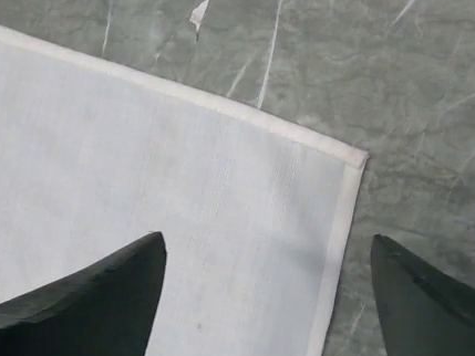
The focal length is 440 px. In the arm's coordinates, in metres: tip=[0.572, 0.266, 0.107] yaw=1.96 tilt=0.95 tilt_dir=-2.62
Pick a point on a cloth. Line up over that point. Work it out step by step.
Cloth: pixel (59, 155)
Going straight down, the gripper lands at: (301, 236)
Gap right in the image ~ -0.144 m
Gap up in the image ~ 0.046 m
Image right, in the arm's axes = (cos(yaw), sin(yaw)) = (cos(1.96), sin(1.96)) = (-0.379, 0.925)
Image up, in the arm's axes = (-sin(yaw), cos(yaw)) = (-0.925, -0.379)
Move = gap right * image right + gap up * image up = -0.144 * (-0.379, 0.925) + 0.046 * (-0.925, -0.379) = (0.012, -0.151) m
New position = tip + move = (0.572, 0.266) + (0.012, -0.151) = (0.584, 0.115) m
Distance to move = sqrt(0.012**2 + (-0.151)**2) = 0.151 m
Lined up before the move (within 0.02 m)? 0.151 >= 0.02, so no
